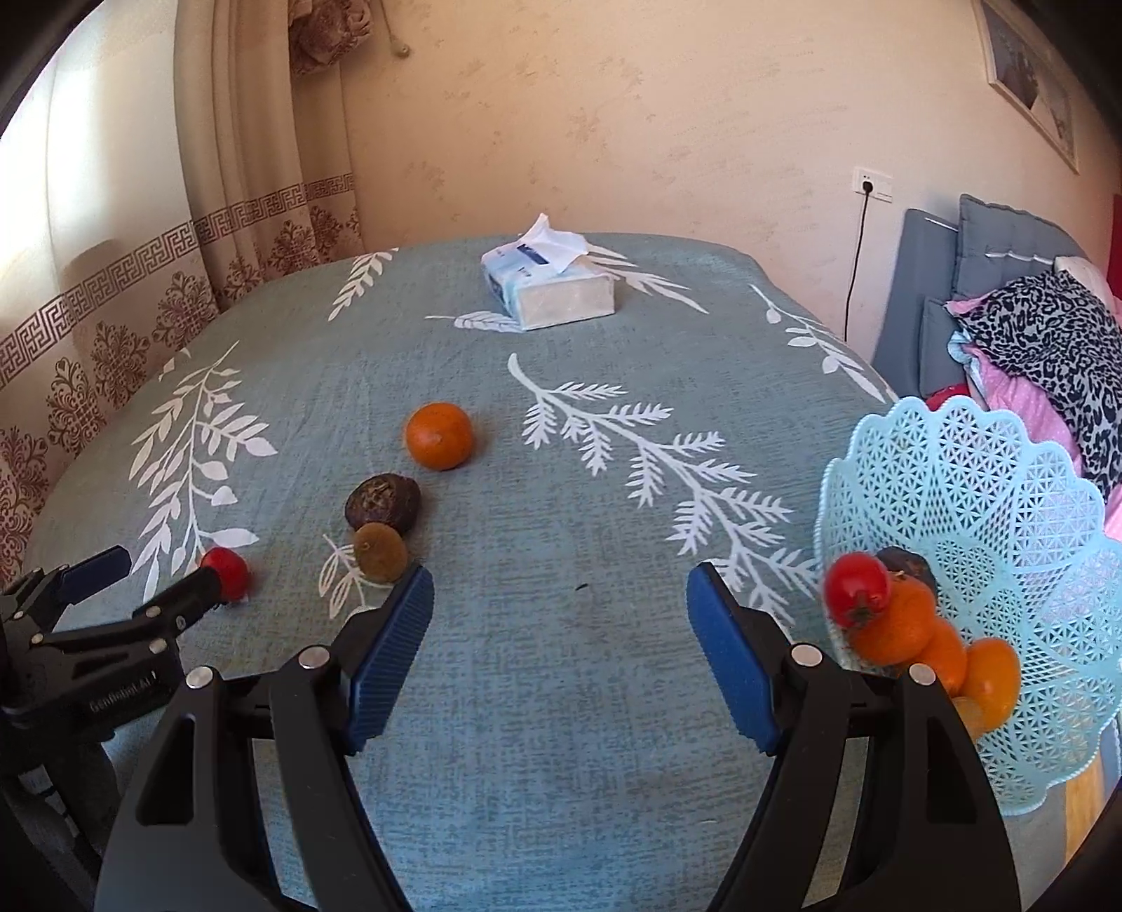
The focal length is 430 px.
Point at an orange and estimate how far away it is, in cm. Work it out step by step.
Position in the image: (438, 432)
Edges: (438, 403), (438, 470)
Apparent size = 470 - 403 = 67 px
Physical size ≈ 3.8 cm
Depth = focal length · physical size / apparent size = 430 · 3.8 / 67 = 24.4 cm
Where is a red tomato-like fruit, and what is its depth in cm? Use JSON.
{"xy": [855, 587], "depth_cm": 11.2}
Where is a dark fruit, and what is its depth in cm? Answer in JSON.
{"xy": [387, 498], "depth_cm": 20.3}
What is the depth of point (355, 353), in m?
0.35
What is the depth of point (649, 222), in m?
1.03
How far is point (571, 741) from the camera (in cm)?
13.4
